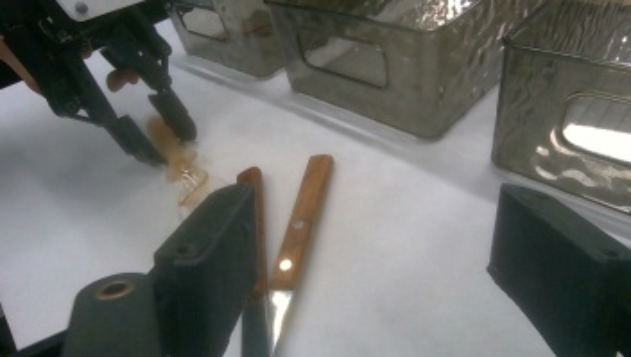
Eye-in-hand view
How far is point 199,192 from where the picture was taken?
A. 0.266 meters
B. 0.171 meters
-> A
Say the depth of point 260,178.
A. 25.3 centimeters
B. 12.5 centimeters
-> A
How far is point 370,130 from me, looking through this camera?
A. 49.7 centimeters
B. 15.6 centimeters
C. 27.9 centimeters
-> C
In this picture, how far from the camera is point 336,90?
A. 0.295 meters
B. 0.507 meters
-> A
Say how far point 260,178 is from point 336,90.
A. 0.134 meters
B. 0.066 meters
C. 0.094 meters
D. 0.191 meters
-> C
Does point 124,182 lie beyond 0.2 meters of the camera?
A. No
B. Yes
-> B
